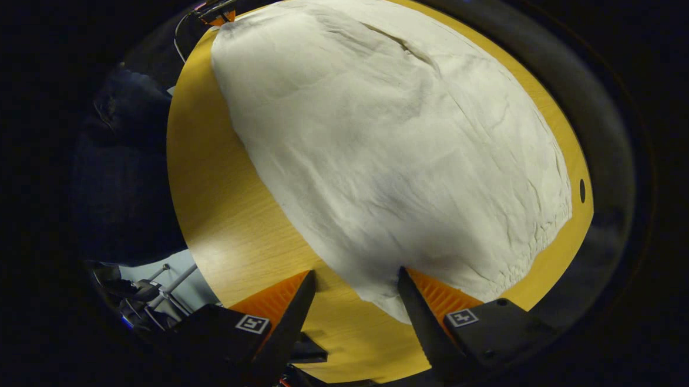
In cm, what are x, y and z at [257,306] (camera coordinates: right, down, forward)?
(-5.1, 7.3, 8.1)

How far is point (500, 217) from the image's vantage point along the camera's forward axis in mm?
135

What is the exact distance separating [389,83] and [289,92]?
98 mm

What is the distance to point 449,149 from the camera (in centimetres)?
14.2

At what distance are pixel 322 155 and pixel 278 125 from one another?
0.054 metres

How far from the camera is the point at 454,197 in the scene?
0.454 ft

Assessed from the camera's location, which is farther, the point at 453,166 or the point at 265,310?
the point at 453,166

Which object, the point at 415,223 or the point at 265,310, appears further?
the point at 415,223

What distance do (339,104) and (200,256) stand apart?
232 mm

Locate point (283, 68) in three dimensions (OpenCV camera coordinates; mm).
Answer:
(-69, -158, 157)

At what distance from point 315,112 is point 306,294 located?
0.170 meters

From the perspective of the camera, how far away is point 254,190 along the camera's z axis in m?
0.152

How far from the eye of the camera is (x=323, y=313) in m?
0.143

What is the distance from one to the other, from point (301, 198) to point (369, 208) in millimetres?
55

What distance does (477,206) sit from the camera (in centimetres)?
13.7

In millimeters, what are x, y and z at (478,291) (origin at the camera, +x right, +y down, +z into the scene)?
(134, 112, 128)

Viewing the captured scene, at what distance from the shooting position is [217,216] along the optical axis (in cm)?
15.3

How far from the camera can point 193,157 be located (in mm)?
157

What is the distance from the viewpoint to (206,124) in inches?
6.23

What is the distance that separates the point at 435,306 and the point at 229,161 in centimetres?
20.7
